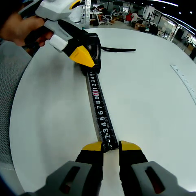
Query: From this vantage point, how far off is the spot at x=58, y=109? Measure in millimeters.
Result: 155mm from the camera.
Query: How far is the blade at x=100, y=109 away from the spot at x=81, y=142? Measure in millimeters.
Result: That's roughly 63mm.
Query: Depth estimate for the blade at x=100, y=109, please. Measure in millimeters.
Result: Roughly 139mm.
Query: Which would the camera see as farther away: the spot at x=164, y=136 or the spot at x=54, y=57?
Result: The spot at x=54, y=57 is the farther one.
